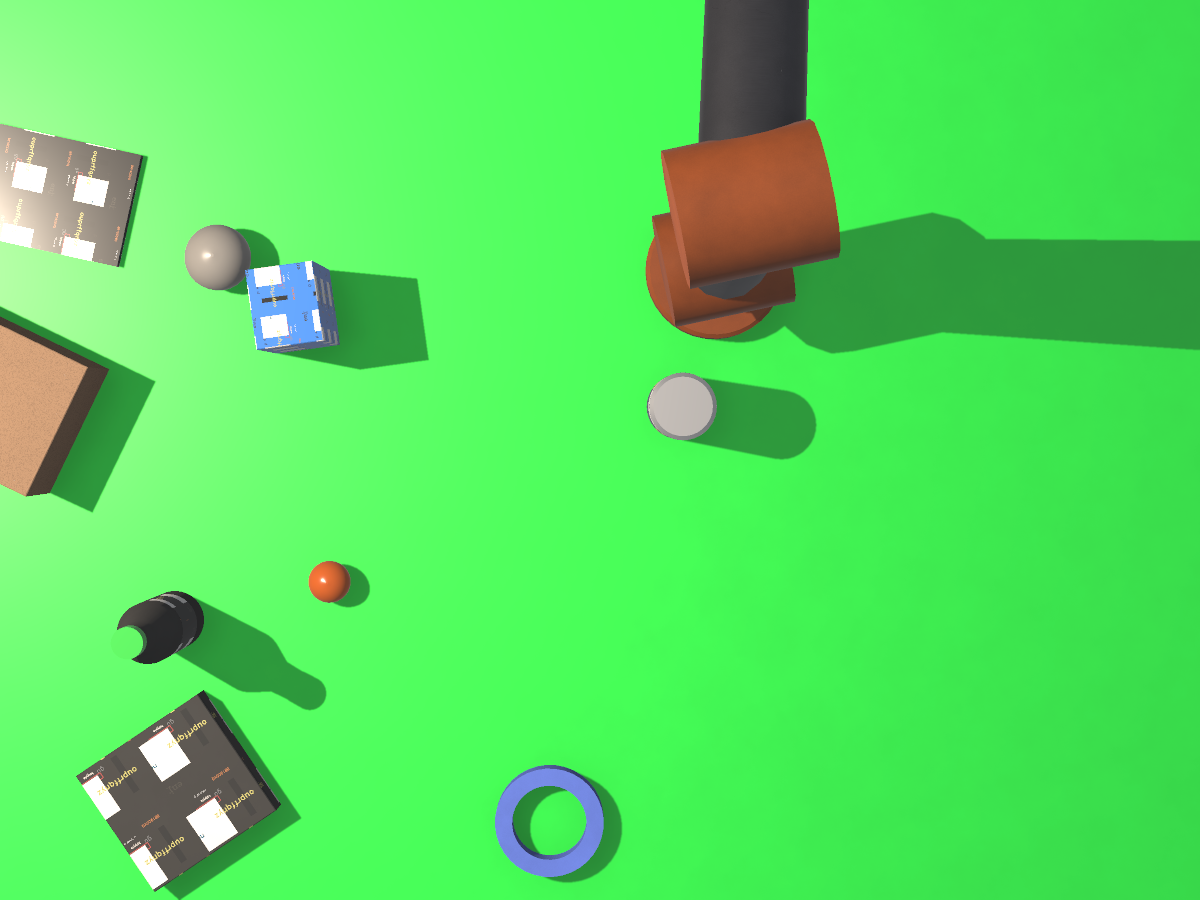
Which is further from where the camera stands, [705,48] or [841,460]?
[841,460]

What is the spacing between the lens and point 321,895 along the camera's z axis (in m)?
2.272

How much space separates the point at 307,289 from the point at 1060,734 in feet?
2.928

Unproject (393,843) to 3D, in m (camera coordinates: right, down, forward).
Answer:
(-0.213, 0.406, 2.271)

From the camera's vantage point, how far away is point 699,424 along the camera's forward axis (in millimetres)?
2142

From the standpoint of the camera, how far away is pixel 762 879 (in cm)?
227.2

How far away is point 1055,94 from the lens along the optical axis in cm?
225.8

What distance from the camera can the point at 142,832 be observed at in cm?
223.5

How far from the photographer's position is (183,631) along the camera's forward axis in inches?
84.84

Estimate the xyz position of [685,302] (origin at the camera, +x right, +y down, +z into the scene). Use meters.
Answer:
(0.079, -0.137, 2.042)

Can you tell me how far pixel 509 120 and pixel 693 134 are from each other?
0.190 m

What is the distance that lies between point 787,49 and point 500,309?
25.37 inches

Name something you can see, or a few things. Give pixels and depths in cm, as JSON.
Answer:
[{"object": "ball", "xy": [329, 581], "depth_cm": 222.4}, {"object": "bottle", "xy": [158, 627], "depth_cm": 209.9}]

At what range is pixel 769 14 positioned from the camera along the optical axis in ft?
5.560

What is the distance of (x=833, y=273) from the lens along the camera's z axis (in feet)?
7.420

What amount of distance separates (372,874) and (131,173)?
0.762 meters
